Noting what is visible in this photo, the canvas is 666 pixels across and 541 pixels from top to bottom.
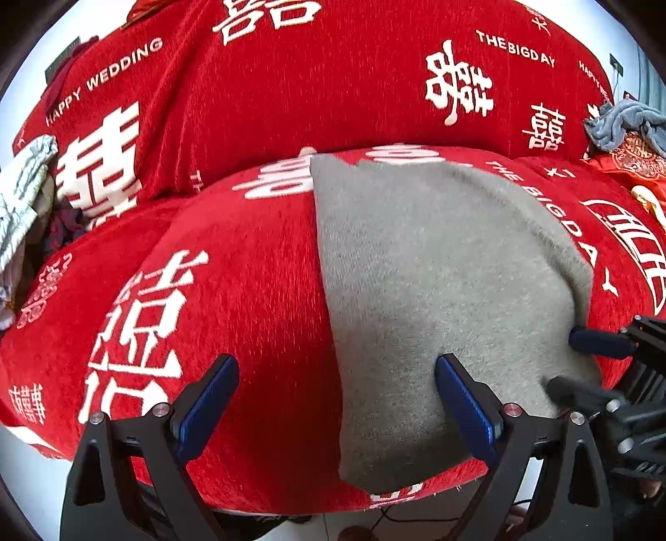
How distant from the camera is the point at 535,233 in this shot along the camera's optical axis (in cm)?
14.5

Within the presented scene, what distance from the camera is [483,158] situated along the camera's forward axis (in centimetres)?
39.5

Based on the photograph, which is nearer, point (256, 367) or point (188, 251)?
point (256, 367)

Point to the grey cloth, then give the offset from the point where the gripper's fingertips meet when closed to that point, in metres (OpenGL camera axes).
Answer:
(437, 300), offset (0.052, 0.027, 0.007)

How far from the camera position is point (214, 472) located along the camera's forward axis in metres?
0.119

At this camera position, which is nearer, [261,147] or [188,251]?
[188,251]

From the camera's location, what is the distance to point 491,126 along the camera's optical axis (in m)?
0.433

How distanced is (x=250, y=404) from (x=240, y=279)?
0.104 metres

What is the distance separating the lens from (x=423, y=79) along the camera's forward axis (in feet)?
1.207

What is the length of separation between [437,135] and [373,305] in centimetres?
50.7

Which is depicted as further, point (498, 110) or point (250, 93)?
point (498, 110)

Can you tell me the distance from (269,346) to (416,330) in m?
0.097

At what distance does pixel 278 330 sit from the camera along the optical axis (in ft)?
0.561

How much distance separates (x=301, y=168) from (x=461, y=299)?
0.364 metres

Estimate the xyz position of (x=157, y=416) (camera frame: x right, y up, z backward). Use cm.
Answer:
(-5.8, -4.3, -6.0)

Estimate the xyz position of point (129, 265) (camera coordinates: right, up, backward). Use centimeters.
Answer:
(-30.9, 2.8, -29.3)

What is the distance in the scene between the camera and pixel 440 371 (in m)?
0.099

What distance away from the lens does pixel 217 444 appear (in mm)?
127
